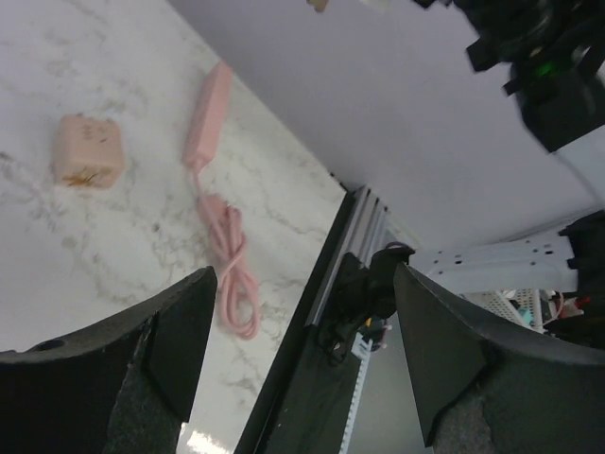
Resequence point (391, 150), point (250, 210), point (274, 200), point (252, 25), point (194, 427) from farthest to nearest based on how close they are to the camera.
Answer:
point (391, 150), point (252, 25), point (274, 200), point (250, 210), point (194, 427)

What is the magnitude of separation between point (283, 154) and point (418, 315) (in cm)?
59.6

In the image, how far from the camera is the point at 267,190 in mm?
617

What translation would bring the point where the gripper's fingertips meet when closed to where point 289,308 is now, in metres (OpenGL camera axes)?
(-0.026, -0.101, -0.401)

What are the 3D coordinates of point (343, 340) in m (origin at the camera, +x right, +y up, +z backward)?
(0.056, -0.176, -0.582)

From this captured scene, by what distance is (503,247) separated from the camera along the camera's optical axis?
0.485 metres

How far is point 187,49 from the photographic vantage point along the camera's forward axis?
618 mm

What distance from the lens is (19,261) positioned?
0.349 metres

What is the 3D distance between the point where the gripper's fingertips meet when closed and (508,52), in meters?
0.241

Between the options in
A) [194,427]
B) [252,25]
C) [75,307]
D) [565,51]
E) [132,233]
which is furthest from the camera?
[252,25]

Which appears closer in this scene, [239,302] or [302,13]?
[239,302]

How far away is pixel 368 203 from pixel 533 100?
532 mm

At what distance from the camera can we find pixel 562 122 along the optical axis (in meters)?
0.283

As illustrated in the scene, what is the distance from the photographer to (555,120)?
0.932ft

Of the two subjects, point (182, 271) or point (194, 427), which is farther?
point (182, 271)

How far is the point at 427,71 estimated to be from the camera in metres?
0.646

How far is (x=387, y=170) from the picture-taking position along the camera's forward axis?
2.628ft

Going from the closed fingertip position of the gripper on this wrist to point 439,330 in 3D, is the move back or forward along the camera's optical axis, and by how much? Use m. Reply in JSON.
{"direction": "back", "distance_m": 0.052}

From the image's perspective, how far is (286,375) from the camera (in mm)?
507

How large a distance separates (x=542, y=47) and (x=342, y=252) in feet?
1.523

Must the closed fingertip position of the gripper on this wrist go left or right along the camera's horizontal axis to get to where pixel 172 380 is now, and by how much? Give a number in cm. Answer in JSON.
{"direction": "left", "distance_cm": 3.6}

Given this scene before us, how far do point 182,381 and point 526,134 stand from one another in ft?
2.411

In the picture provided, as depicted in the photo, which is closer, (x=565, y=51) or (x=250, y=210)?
(x=565, y=51)

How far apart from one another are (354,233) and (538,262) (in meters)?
0.349

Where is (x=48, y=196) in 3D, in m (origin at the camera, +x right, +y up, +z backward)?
(-0.274, 0.034, -0.388)

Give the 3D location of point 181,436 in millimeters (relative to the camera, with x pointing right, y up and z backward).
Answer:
(-37, -61, -108)

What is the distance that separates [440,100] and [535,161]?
0.214 m
